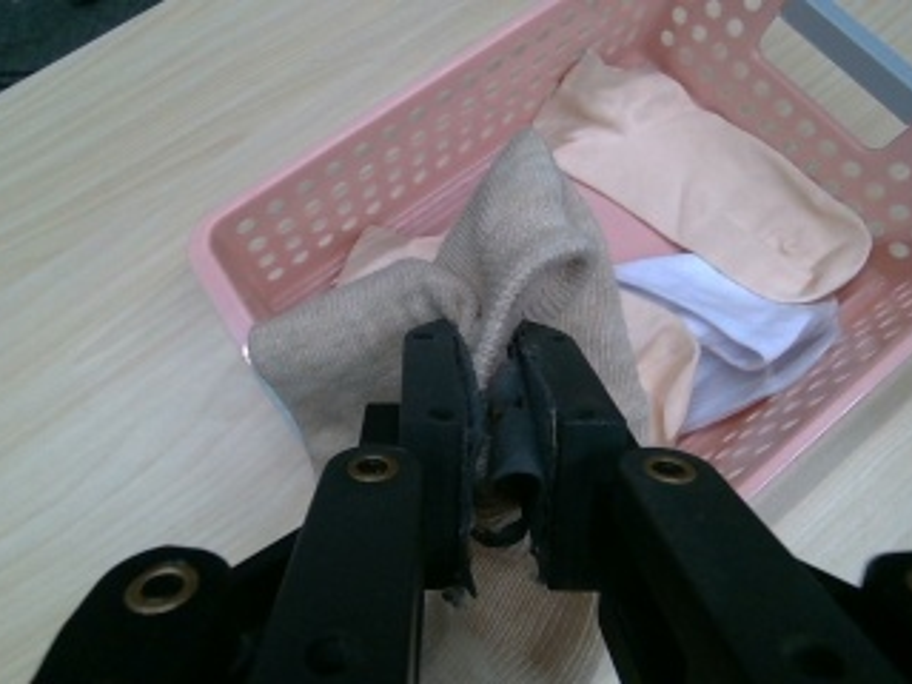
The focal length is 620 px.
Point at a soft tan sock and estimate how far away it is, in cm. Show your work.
Location: (696, 178)
Edge pixels: (561, 89), (851, 275)
Size in pixels = √((851 - 561)² + (275 - 89)²) = 345 px
Real size ≈ 17.8 cm
Distance = focal length · real size / size in pixels = 620 · 17.8 / 345 = 32.0 cm
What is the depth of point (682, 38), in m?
0.338
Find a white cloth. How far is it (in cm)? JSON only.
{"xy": [765, 337], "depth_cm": 27.9}
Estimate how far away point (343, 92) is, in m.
0.364
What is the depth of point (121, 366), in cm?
31.7
